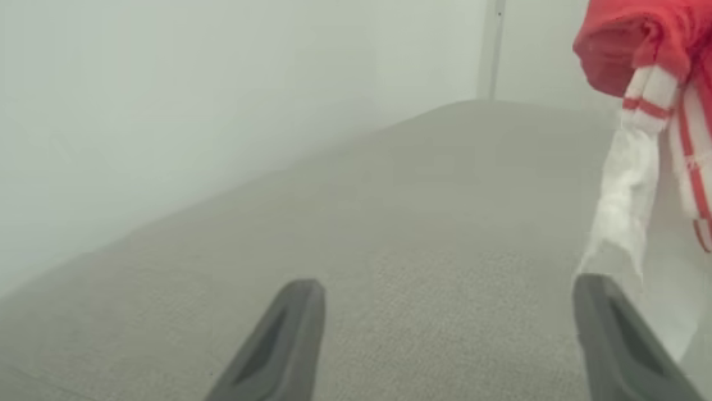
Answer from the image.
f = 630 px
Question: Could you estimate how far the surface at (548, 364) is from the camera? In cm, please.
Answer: 37.0 cm

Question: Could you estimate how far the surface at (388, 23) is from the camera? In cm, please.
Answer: 121.5 cm

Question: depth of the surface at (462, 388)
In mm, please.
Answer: 356 mm

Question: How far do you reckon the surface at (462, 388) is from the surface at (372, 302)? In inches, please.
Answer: 4.0 in

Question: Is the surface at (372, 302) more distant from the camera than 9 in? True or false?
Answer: True

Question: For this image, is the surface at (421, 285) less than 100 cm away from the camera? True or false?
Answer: True

